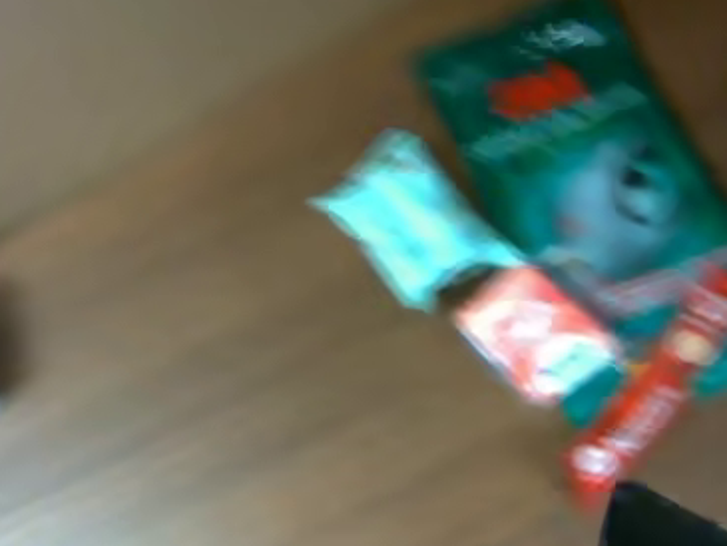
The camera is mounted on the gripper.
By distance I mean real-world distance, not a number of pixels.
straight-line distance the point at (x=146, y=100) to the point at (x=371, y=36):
19 cm
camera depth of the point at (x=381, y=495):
40 cm
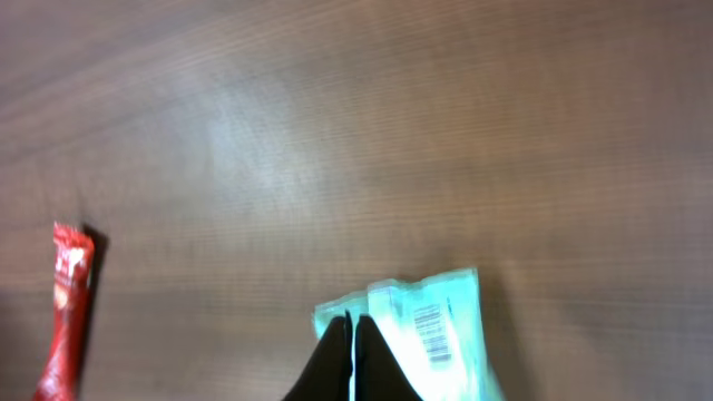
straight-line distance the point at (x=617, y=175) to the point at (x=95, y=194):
30 cm
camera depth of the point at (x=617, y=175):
14 cm
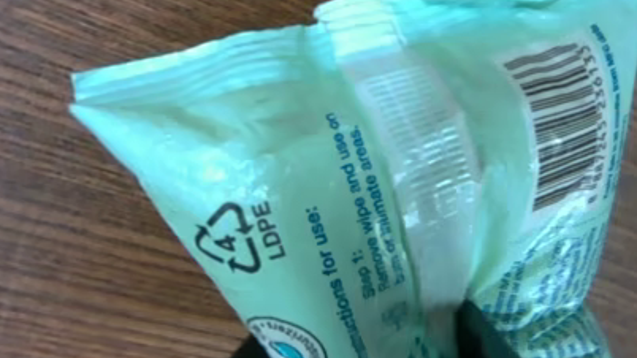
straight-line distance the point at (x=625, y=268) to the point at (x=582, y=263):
4 cm
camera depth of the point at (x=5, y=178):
9 cm
